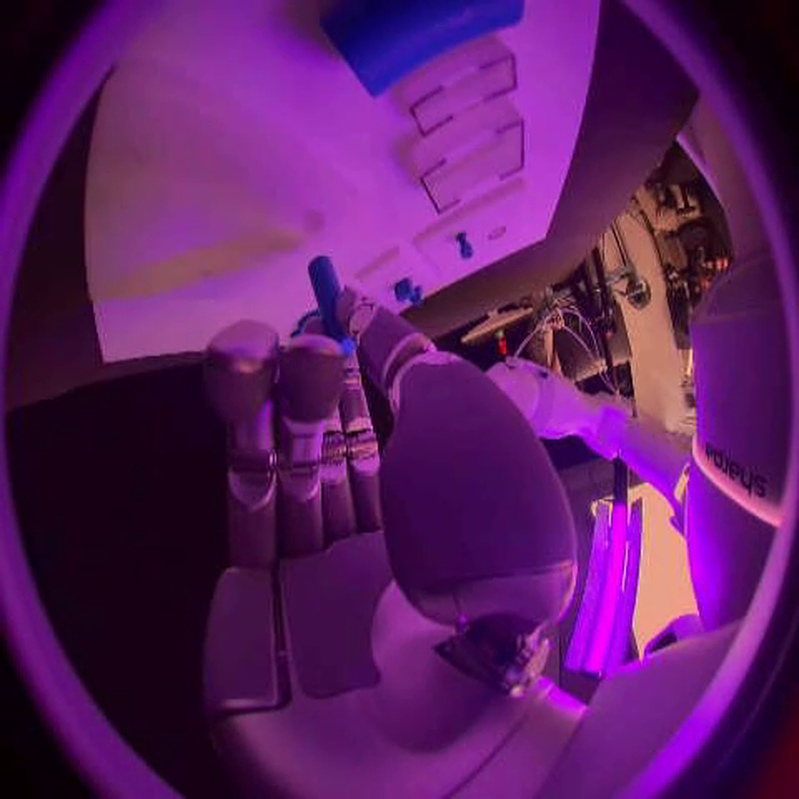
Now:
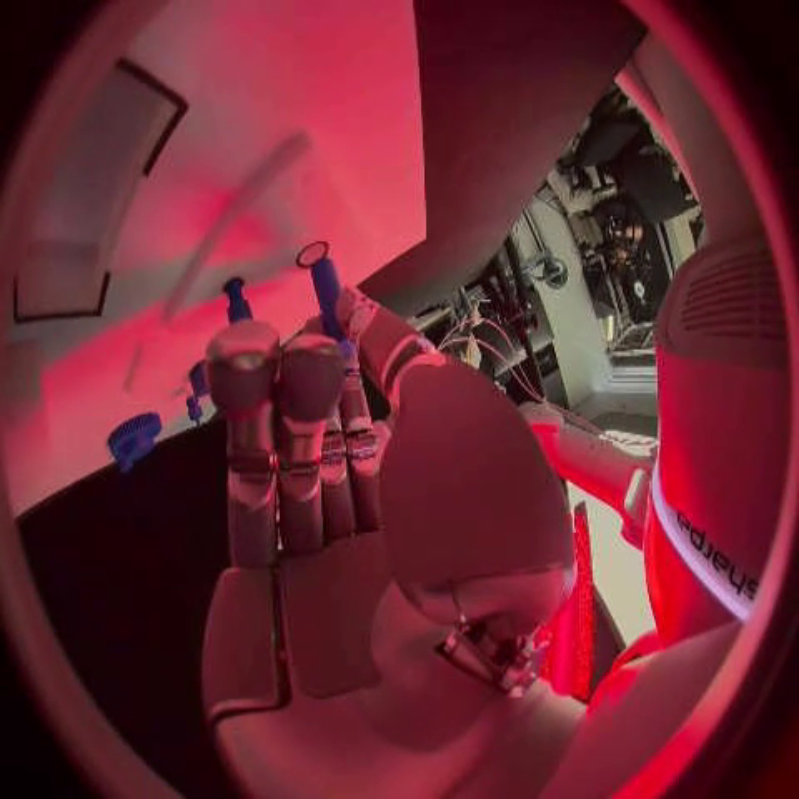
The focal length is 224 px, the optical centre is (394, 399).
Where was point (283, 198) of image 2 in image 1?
[501, 202]
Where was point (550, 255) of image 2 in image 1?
[634, 271]
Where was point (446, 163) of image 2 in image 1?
[566, 197]
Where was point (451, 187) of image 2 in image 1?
[565, 209]
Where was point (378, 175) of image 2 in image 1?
[536, 200]
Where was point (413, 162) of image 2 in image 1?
[552, 196]
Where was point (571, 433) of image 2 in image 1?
[636, 423]
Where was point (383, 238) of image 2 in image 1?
[523, 233]
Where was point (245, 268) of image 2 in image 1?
[468, 228]
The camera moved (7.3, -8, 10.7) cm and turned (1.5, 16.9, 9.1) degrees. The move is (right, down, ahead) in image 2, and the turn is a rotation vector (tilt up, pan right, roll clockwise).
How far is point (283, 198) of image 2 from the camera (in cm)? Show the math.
In image 1: (501, 202)
Lens distortion: too large to triangulate
Depth by eye ≈ 7.9 cm
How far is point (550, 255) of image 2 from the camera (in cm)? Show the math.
In image 1: (634, 271)
Lens distortion: too large to triangulate
Depth by eye ≈ 107.0 cm
